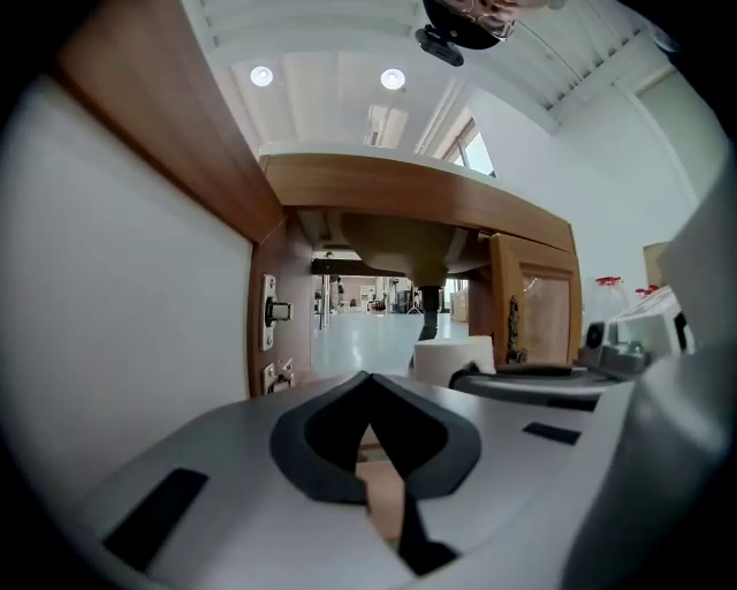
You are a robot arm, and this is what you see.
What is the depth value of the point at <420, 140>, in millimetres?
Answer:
3788mm or so.
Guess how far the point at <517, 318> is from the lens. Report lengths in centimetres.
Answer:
Around 17.2cm.
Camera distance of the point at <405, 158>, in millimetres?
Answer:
About 177mm from the camera.
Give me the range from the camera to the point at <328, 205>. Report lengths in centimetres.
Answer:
It's roughly 15.7cm from the lens.
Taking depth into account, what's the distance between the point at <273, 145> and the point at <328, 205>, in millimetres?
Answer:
They're about 118mm apart.
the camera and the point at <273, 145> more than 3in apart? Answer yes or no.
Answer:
Yes
